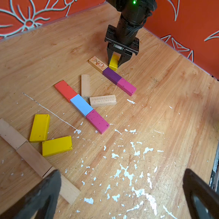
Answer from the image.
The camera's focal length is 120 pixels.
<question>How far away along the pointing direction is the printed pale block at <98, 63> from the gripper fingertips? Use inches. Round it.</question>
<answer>14in</answer>
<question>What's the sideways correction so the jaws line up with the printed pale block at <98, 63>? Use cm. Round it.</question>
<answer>Left 8cm</answer>
